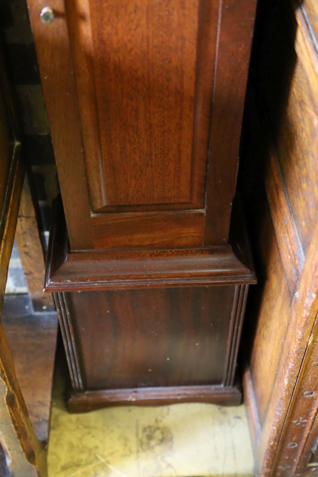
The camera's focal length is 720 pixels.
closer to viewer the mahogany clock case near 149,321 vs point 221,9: point 221,9
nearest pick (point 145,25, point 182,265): point 145,25
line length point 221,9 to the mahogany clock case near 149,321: 454 mm
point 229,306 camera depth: 1017 mm
